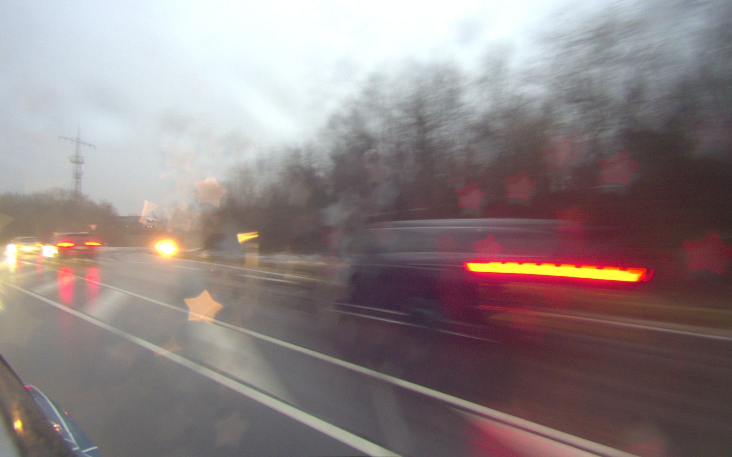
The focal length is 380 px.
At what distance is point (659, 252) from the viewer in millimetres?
3395

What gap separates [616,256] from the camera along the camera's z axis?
3.64 meters

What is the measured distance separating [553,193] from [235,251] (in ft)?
77.1

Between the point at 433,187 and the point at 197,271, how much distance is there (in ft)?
36.3

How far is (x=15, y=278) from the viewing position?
13.5 metres

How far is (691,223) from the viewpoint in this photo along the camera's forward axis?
11.2m

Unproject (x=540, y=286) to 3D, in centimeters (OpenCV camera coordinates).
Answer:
(188, 60, 398)

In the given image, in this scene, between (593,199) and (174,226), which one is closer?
(593,199)

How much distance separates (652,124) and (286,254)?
59.4 ft

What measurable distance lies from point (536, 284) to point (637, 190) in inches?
415

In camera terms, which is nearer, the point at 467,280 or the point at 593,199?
the point at 467,280

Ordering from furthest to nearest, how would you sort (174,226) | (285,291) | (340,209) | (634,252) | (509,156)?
1. (174,226)
2. (285,291)
3. (340,209)
4. (509,156)
5. (634,252)

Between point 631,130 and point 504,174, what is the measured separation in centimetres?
446

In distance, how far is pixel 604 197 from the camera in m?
11.8

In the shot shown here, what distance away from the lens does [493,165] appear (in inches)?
598

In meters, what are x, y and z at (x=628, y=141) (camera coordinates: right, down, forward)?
(8.67, -2.69, 12.29)

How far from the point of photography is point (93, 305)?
19310 mm

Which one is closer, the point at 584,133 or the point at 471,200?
the point at 584,133

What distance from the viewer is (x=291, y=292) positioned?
23.9 metres

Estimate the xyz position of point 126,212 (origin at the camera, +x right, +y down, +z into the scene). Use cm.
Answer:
(-2752, -167, 4466)

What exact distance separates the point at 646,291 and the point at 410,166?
49.7 feet

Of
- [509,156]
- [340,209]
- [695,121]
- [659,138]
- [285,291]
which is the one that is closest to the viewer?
[695,121]

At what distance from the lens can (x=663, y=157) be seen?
40.3ft
